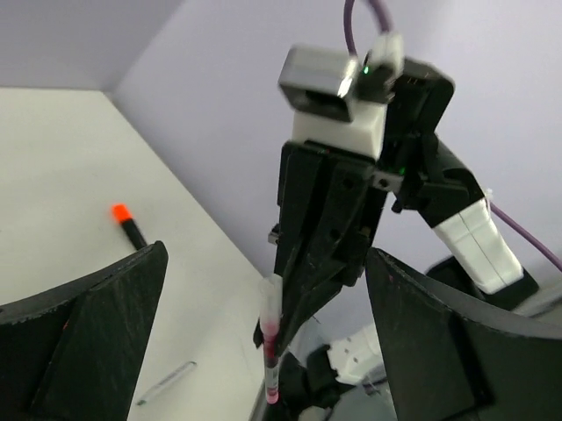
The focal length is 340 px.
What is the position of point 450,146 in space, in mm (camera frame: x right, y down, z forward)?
(367, -143, 731)

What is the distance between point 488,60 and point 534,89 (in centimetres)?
10.7

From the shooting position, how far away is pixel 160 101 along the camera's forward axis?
831 mm

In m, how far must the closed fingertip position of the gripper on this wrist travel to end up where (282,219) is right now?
0.074

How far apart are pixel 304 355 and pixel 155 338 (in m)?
0.395

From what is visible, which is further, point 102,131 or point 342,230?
point 102,131

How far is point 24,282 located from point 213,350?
0.309 metres

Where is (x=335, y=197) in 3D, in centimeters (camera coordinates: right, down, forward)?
(3.4, -0.9, 20.8)

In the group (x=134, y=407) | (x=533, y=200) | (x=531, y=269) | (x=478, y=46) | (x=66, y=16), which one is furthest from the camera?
(x=531, y=269)

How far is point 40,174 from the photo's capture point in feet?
1.769

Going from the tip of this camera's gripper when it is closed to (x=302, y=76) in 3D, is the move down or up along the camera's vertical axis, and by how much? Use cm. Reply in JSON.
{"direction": "up", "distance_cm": 9.1}

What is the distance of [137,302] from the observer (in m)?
0.119

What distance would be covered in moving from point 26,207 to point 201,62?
1.586ft

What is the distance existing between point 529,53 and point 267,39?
0.519m

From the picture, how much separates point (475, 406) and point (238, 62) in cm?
80.2

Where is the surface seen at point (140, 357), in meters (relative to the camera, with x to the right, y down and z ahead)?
(-0.050, 0.052, 0.123)

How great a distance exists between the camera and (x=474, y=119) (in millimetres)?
706

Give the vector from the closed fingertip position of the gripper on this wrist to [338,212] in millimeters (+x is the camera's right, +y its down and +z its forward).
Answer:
(42, -18, 60)

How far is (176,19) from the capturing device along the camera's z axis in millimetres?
765

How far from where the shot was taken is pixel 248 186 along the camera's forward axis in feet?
2.789

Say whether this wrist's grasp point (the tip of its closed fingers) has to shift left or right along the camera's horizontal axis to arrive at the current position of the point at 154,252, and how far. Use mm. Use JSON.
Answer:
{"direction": "left", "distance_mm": 43}

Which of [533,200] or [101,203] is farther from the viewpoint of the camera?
[533,200]

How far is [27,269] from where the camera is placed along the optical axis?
439mm

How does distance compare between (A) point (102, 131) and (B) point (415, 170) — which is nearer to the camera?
(B) point (415, 170)

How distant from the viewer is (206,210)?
0.894 meters

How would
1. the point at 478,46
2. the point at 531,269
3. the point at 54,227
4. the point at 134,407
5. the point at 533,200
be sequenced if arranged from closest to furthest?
the point at 134,407 → the point at 54,227 → the point at 478,46 → the point at 533,200 → the point at 531,269

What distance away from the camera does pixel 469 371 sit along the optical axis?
2.65 inches
